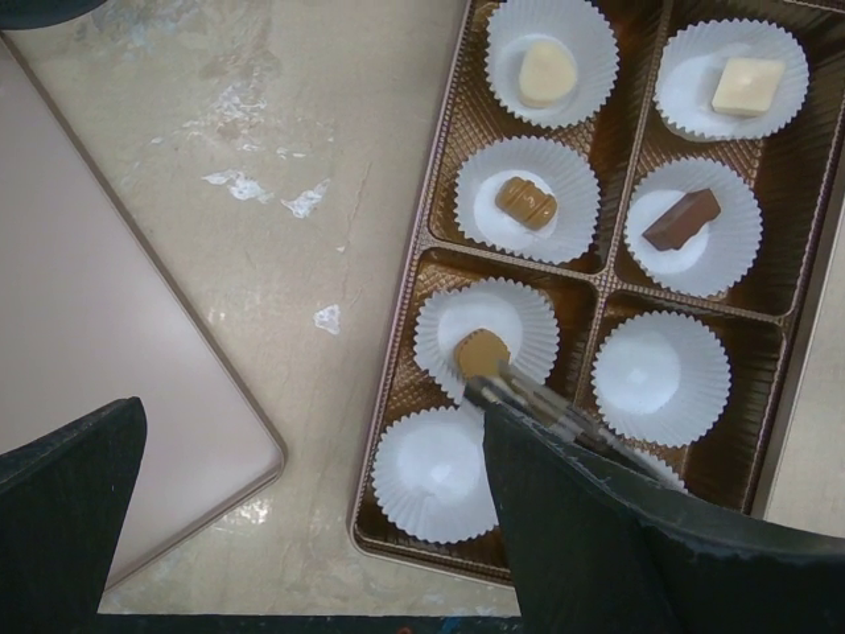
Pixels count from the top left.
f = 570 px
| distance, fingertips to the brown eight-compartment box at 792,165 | 0.31 m |
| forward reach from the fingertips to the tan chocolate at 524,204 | 0.18 m |
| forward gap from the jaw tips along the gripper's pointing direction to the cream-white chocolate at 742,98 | 0.21 m |
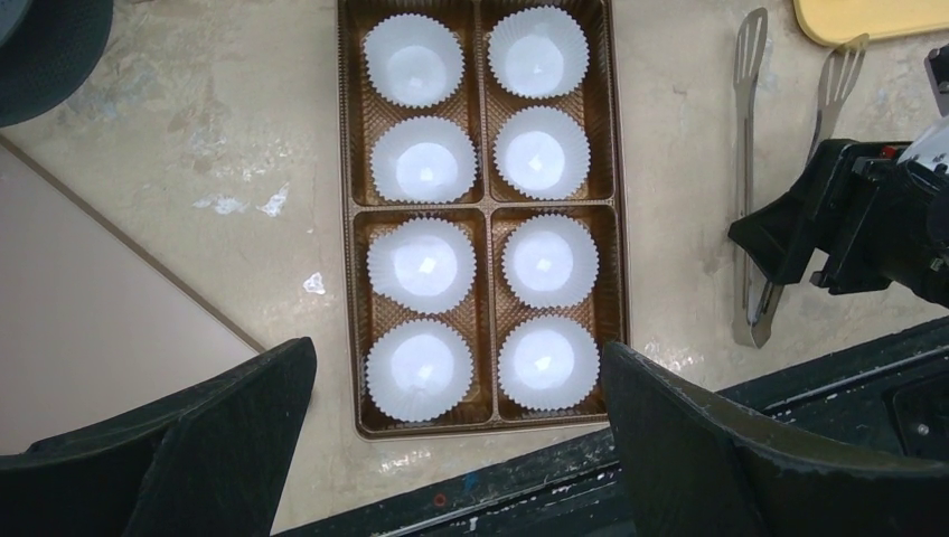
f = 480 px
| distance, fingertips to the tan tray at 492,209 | 0.21 m |
